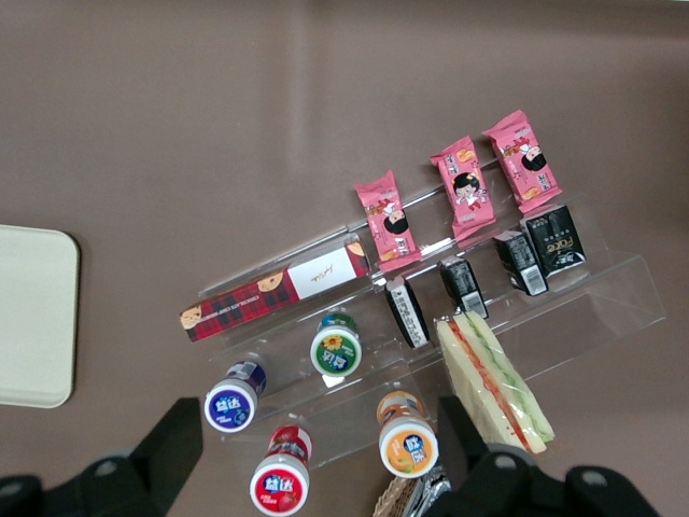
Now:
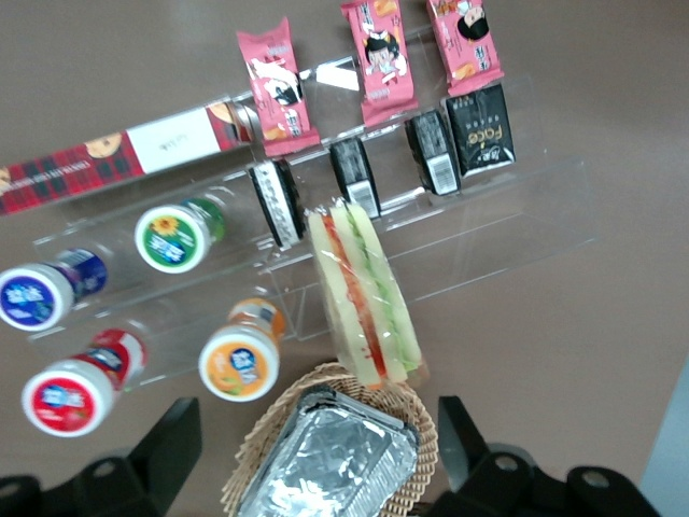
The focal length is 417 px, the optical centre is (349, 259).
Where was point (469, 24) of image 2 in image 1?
[531, 159]
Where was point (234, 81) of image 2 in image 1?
[344, 214]
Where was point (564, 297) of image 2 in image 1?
[639, 361]
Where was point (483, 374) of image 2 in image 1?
[576, 437]
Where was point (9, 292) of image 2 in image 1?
[217, 403]
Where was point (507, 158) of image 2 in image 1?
[580, 260]
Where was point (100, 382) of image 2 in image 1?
[302, 470]
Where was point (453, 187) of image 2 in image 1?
[543, 289]
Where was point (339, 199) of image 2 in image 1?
[458, 308]
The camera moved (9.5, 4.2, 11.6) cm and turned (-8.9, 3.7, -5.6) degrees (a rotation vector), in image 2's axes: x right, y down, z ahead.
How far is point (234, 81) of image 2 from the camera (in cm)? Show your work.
Same point in image 1: (344, 214)
Lens distortion: small
Without the rotation = (344, 214) rotated by (8.9, -3.7, 5.6) degrees = (324, 145)
Parallax in x = 324 − 234 = 90 px
Pixels from centre = 324 − 349 = -25 px
Depth = (focal length × move right − pixels from centre × move ahead) / parallax = (417 × 9.5 − (-25) × 11.6) / 90 = (3961.5 − (-290)) / 90 = 4251.5 / 90 = 47.2 cm
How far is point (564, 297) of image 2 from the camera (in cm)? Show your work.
Same point in image 1: (639, 361)
Lens distortion: small
Without the rotation = (639, 361) rotated by (8.9, -3.7, 5.6) degrees = (586, 316)
Parallax in x = 586 − 564 = 22 px
Pixels from centre = 586 − 349 = 237 px
Depth = (focal length × move right − pixels from centre × move ahead) / parallax = (417 × 9.5 − 237 × 11.6) / 22 = (3961.5 − 2749.2) / 22 = 1212.3 / 22 = 55.1 cm
